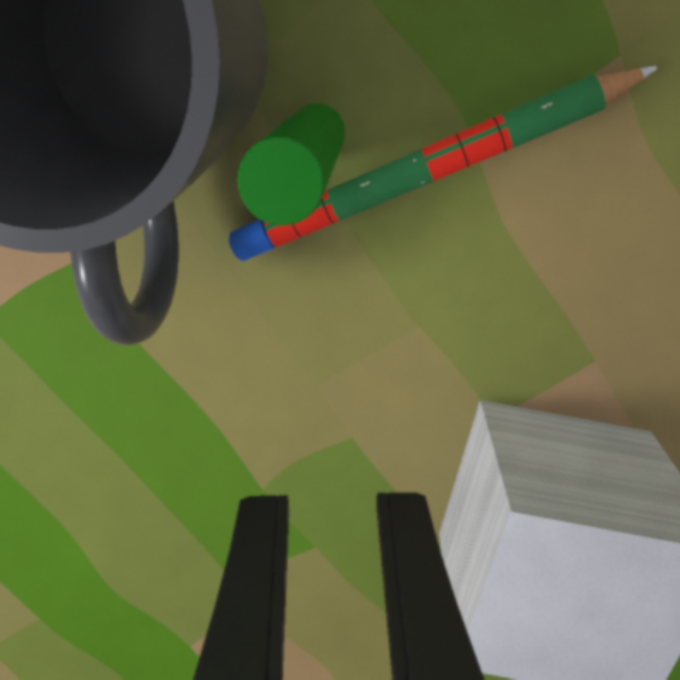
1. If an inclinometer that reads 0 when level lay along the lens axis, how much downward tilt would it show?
66°
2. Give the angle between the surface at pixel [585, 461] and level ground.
90°
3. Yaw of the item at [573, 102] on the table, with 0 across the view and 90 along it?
23°
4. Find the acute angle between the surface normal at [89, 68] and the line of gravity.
0°
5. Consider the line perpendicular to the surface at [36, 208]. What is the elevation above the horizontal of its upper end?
2°
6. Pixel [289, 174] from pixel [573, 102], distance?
10 centimeters
